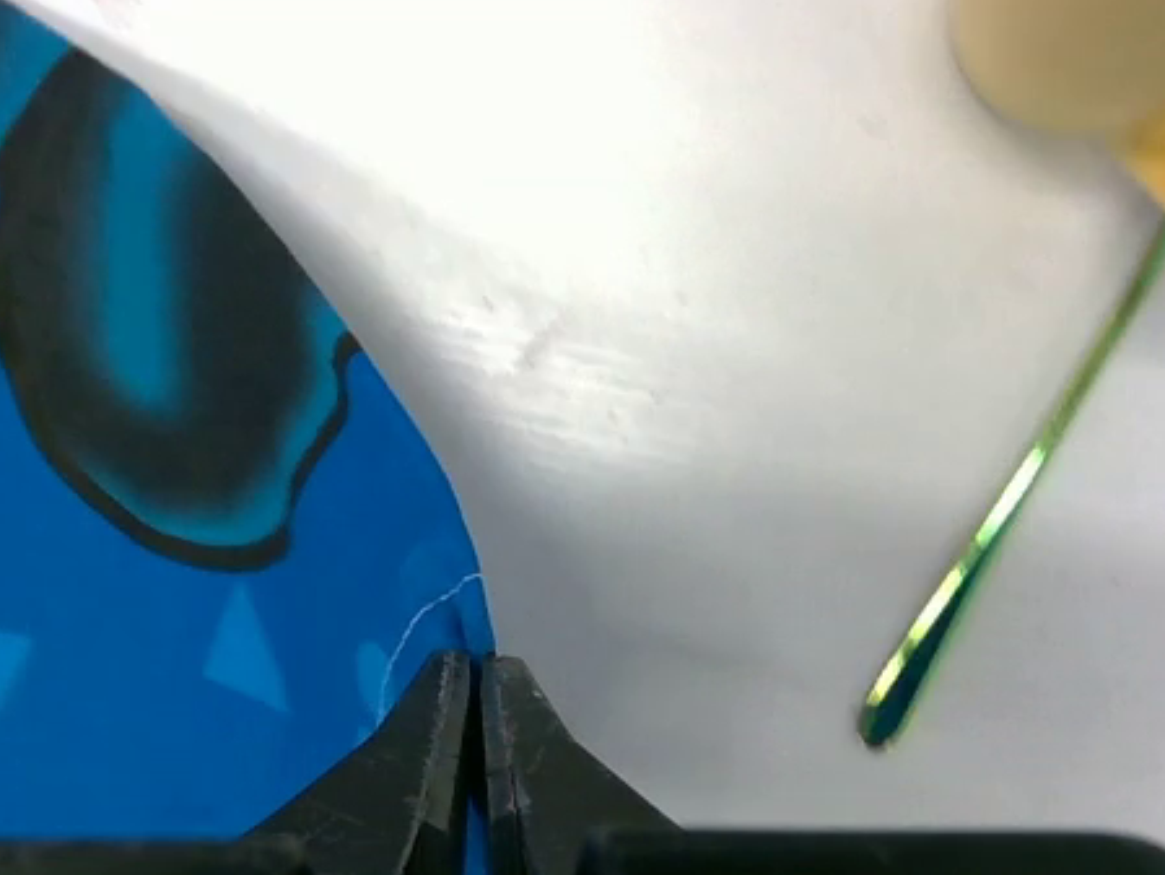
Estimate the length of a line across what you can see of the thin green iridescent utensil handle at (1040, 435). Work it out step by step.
True span ~ 13.8 cm
Opposite edges: (867, 741), (1160, 224)
Span in pixels = sqrt((1160 - 867)**2 + (741 - 224)**2) = 594 px
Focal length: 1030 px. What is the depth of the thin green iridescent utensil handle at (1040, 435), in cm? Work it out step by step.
Depth = focal length * true span / span in pixels = 1030 * 13.8 / 594 = 23.9 cm
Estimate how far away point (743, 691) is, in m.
0.253
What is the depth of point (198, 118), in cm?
26.1
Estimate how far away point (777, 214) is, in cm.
24.4
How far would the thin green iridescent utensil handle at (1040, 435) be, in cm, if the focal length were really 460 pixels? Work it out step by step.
Depth = focal length * true span / span in pixels = 460 * 13.8 / 594 = 10.7 cm
